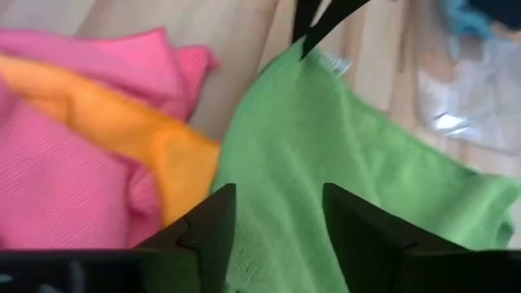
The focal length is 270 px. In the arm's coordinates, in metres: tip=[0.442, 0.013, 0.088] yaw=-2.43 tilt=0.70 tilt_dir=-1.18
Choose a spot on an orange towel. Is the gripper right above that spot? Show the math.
Orange towel: at (116, 122)
Where the gripper would land: (253, 204)
Gap right in the image: about -0.080 m
Gap up in the image: about 0.042 m
Image right, in the arm's axes = (cos(yaw), sin(yaw)) = (cos(-2.43), sin(-2.43)) = (-0.757, -0.653)
Image up, in the arm's axes = (-sin(yaw), cos(yaw)) = (0.653, -0.757)
Move = gap right * image right + gap up * image up = -0.080 * (-0.757, -0.653) + 0.042 * (0.653, -0.757) = (0.088, 0.020) m
Goal = tip + move = (0.442, 0.013) + (0.088, 0.020) = (0.530, 0.033) m
Length of the move = sqrt(0.088^2 + 0.020^2) = 0.090 m
Lined up (within 0.02 m)? 0.090 >= 0.02, so no
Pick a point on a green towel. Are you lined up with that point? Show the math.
Green towel: at (310, 138)
Where the gripper would land: (253, 204)
Gap right in the image: about 0.046 m
Gap up in the image: about 0.050 m
Image right, in the arm's axes = (cos(yaw), sin(yaw)) = (cos(-2.43), sin(-2.43)) = (-0.757, -0.653)
Image up, in the arm's axes = (-sin(yaw), cos(yaw)) = (0.653, -0.757)
Move = gap right * image right + gap up * image up = 0.046 * (-0.757, -0.653) + 0.050 * (0.653, -0.757) = (-0.002, -0.068) m
Goal = tip + move = (0.442, 0.013) + (-0.002, -0.068) = (0.440, -0.055) m
Length of the move = sqrt((-0.002)^2 + (-0.068)^2) = 0.068 m
Lined up (within 0.02 m)? 0.068 >= 0.02, so no
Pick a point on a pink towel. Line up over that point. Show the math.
Pink towel: at (158, 72)
Where the gripper would land: (253, 204)
Gap right in the image: about -0.067 m
Gap up in the image: about 0.094 m
Image right, in the arm's axes = (cos(yaw), sin(yaw)) = (cos(-2.43), sin(-2.43)) = (-0.757, -0.653)
Image up, in the arm's axes = (-sin(yaw), cos(yaw)) = (0.653, -0.757)
Move = gap right * image right + gap up * image up = -0.067 * (-0.757, -0.653) + 0.094 * (0.653, -0.757) = (0.112, -0.027) m
Goal = tip + move = (0.442, 0.013) + (0.112, -0.027) = (0.554, -0.014) m
Length of the move = sqrt(0.112^2 + (-0.027)^2) = 0.115 m
Lined up to begin with (within 0.02 m)? 0.115 >= 0.02, so no
